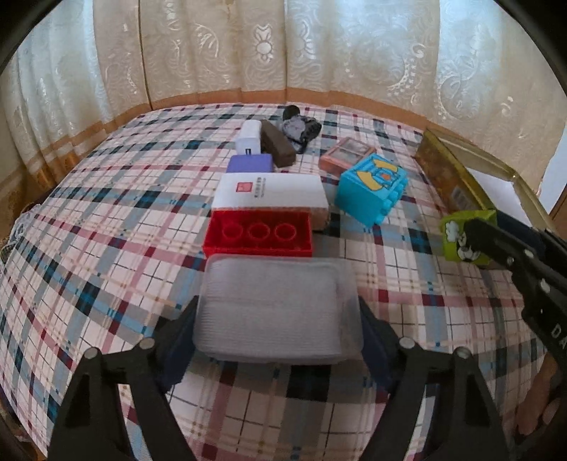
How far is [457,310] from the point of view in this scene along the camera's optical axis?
0.371 feet

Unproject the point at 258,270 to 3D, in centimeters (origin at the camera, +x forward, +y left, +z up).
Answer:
(10.7, 0.9, -1.4)

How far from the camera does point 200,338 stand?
0.085 meters

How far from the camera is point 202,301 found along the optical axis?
9.5 centimetres

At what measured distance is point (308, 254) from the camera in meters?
0.120

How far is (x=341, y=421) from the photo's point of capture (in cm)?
7.8

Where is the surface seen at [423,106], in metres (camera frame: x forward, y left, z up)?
(0.279, -0.276, 0.258)

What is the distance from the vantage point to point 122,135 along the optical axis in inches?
11.89

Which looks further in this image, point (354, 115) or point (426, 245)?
point (354, 115)

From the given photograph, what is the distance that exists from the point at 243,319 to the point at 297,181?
10.2 cm

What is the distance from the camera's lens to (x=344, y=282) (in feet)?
0.343

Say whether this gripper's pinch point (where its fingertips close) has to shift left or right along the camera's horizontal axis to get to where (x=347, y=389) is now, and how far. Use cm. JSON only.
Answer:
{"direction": "right", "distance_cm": 3.7}

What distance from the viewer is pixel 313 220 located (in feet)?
0.464

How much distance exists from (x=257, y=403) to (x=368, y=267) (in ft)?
0.357

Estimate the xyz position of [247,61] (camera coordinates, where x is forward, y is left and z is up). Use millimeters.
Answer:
(286, 54, 324)

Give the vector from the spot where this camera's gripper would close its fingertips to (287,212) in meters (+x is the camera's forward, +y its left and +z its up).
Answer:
(0.005, -0.006, 0.054)

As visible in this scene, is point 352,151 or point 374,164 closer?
point 374,164

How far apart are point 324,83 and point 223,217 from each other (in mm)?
331

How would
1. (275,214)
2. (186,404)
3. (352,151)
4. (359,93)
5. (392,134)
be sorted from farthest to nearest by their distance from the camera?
(359,93)
(392,134)
(352,151)
(275,214)
(186,404)

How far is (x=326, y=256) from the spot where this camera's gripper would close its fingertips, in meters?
0.044

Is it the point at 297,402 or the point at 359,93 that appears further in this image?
the point at 359,93

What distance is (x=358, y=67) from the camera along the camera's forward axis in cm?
27.3

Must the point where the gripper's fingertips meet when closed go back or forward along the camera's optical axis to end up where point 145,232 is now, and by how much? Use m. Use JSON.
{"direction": "forward", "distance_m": 0.024}

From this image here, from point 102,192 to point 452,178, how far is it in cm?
39.7

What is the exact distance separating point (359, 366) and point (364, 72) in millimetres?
428

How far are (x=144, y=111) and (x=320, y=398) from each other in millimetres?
595

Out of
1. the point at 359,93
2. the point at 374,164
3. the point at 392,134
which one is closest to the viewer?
the point at 374,164
